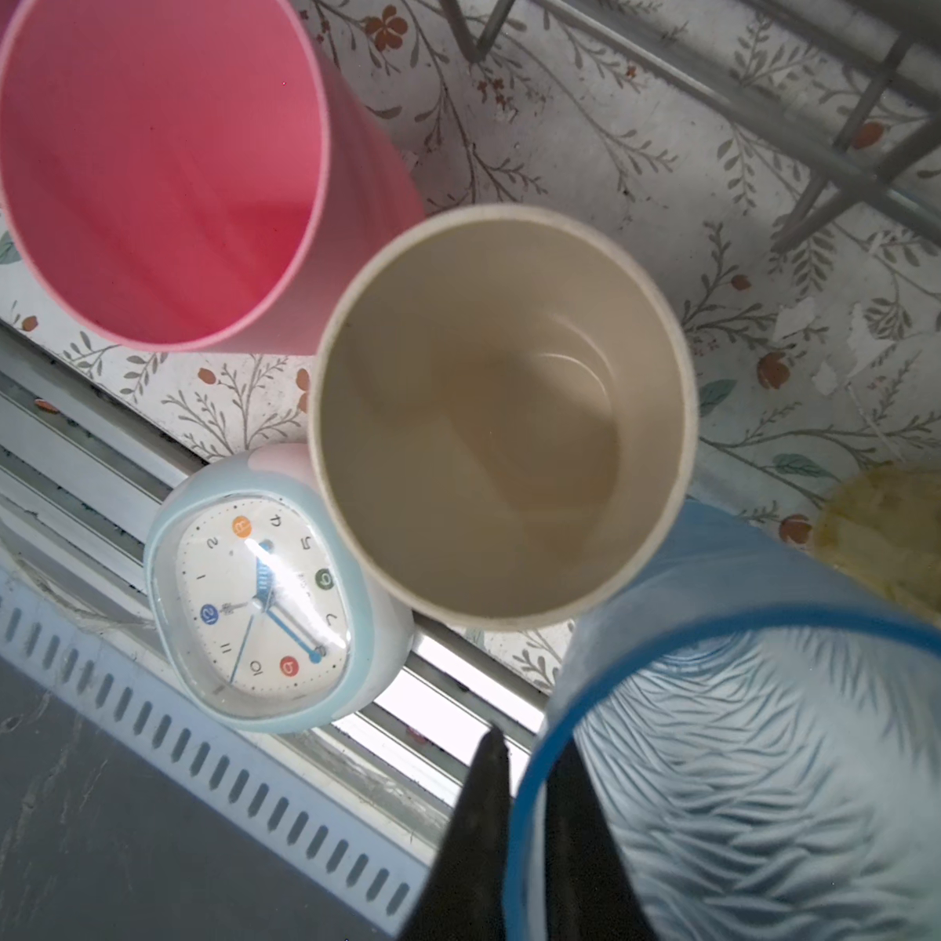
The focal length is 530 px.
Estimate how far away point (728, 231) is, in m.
0.19
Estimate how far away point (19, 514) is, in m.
0.25
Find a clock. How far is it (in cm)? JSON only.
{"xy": [287, 638], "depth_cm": 20.3}
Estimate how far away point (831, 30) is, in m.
0.18
